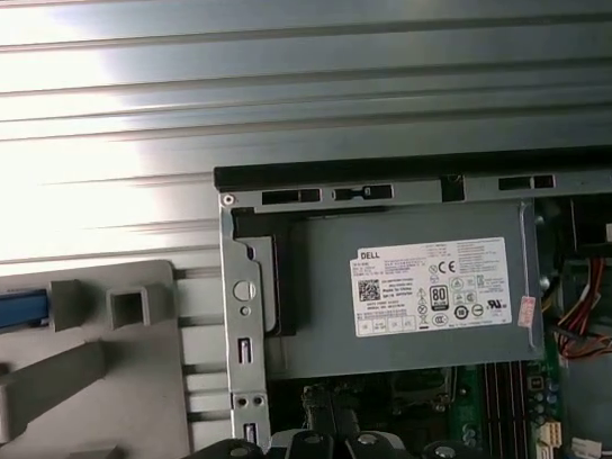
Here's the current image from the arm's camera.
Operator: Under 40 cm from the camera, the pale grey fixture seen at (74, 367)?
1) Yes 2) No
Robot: 1) Yes
